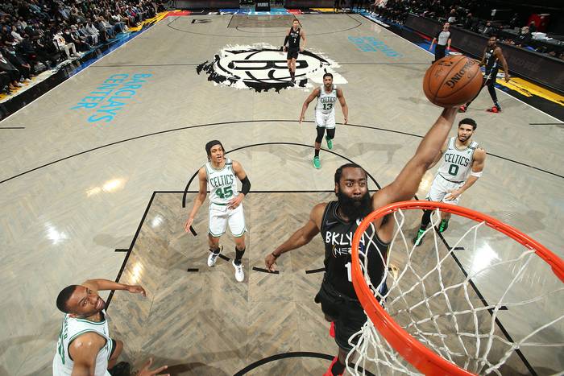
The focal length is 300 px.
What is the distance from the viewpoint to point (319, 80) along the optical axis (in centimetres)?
1034

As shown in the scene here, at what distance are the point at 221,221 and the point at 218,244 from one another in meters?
0.53

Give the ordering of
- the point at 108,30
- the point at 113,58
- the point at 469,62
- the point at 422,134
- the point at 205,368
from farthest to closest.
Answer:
the point at 108,30 > the point at 113,58 > the point at 422,134 > the point at 205,368 > the point at 469,62

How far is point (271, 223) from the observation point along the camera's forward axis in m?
4.78

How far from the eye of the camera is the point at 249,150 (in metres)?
6.59

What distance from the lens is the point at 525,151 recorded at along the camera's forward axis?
6.62m

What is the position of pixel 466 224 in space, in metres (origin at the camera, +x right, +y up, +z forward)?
(2.94, -0.58, 4.86)

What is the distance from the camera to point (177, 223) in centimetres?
480

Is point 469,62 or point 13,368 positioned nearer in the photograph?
point 469,62

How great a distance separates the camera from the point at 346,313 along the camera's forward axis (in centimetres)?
253

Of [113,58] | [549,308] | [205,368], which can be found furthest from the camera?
[113,58]

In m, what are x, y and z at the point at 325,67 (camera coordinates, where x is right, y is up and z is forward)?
(1.63, 4.57, 11.52)

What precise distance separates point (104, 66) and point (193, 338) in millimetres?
12227

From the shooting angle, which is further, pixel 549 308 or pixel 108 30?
pixel 108 30

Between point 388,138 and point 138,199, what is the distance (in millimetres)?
5485

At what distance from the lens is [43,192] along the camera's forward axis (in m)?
5.53

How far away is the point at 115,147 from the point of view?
22.2 ft

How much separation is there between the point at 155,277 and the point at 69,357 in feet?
5.39

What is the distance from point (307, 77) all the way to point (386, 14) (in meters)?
13.8

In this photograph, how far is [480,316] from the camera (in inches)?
140

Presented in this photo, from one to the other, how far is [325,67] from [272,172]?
23.8 ft

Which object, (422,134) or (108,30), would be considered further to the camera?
(108,30)

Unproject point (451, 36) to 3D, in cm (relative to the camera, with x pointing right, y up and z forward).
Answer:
(822, 734, 1474)
